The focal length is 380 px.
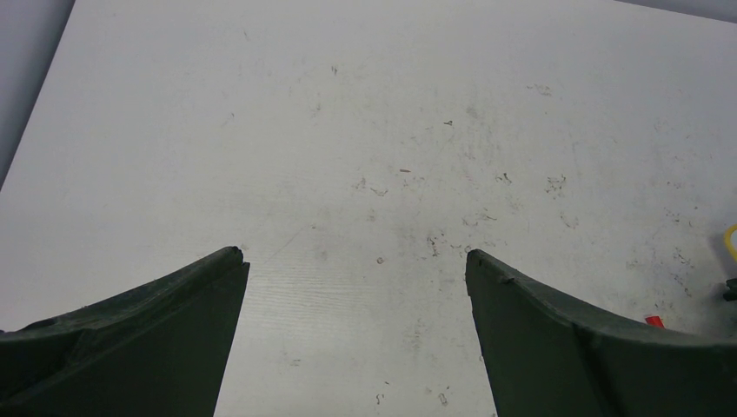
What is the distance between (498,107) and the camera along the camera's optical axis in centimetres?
48.6

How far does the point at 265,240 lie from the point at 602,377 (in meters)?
0.345

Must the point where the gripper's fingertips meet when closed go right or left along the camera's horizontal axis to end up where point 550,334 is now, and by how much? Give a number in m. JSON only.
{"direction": "right", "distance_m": 0.044}

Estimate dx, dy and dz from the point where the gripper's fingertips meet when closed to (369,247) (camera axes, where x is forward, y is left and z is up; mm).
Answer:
(243, -9, -18)

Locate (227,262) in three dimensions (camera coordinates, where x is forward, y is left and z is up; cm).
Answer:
(12.9, 4.8, -1.7)

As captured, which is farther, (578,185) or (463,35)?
(463,35)

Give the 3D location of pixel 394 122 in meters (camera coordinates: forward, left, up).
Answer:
(0.450, -0.033, 0.108)

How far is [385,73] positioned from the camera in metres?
0.473

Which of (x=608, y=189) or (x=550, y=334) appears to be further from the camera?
(x=608, y=189)

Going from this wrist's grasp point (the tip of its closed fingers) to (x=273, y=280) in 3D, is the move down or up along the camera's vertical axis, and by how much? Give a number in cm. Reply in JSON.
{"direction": "down", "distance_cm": 4.8}

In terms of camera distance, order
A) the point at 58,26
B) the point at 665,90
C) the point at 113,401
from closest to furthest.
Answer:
the point at 113,401 < the point at 58,26 < the point at 665,90

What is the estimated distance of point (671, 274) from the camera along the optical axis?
44.6 centimetres

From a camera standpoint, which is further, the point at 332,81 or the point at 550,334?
the point at 332,81

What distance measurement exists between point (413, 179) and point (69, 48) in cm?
40.8

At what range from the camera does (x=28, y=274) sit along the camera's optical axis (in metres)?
0.330

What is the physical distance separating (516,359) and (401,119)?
38.7cm

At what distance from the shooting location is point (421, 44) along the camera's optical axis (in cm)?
50.0

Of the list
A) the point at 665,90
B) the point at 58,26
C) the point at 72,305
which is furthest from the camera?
the point at 665,90

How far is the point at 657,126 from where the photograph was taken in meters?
0.525

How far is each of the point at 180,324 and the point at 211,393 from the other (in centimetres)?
3.4

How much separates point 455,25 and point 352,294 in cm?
39.9

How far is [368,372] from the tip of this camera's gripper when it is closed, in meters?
0.241

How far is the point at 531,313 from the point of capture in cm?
8.8

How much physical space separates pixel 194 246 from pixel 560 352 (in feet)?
1.161

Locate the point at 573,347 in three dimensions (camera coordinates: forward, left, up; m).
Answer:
(0.070, -0.039, -0.025)

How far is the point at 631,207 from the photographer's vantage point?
1.541ft

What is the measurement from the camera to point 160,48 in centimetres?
43.0
